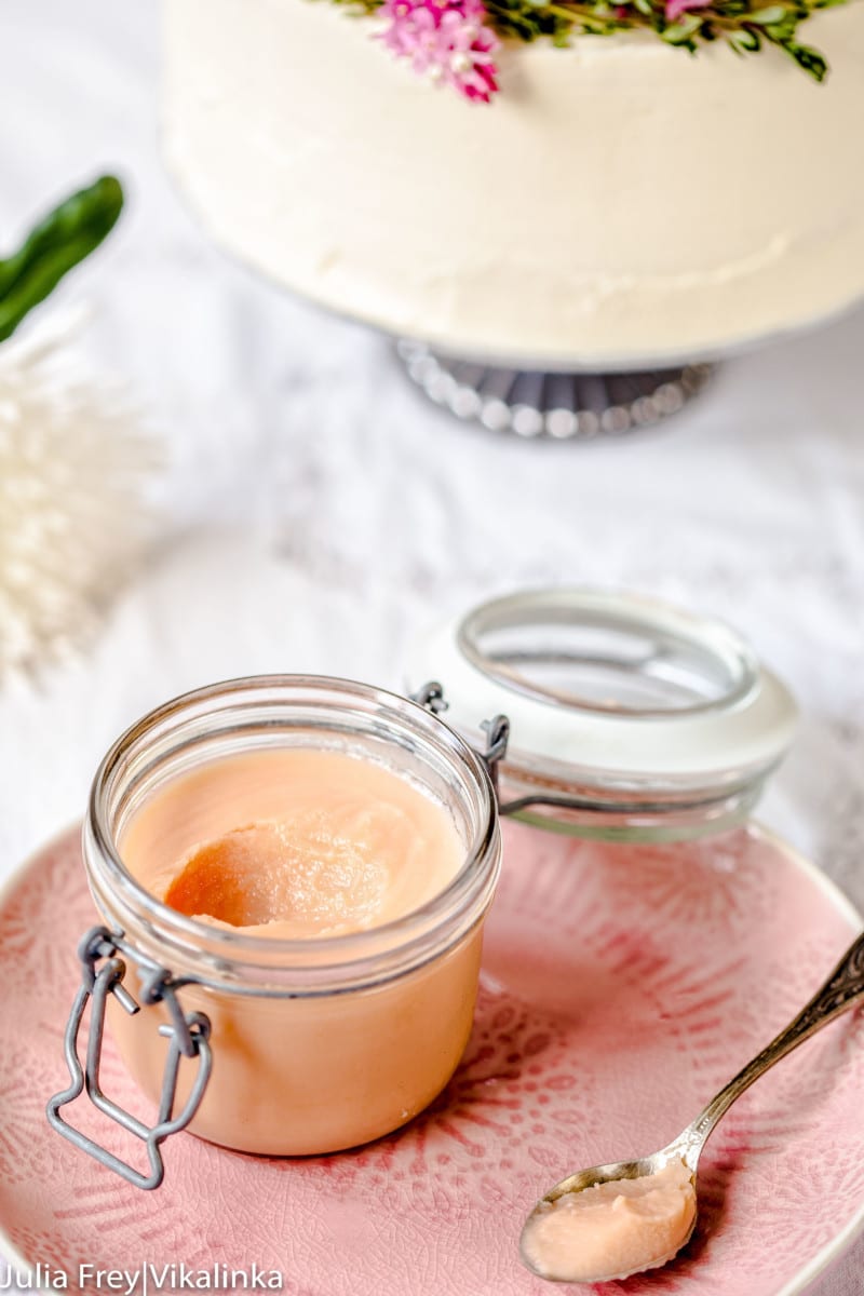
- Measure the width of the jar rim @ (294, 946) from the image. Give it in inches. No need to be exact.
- roughly 3 inches
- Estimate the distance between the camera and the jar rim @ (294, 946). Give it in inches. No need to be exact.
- Somewhere near 16 inches.
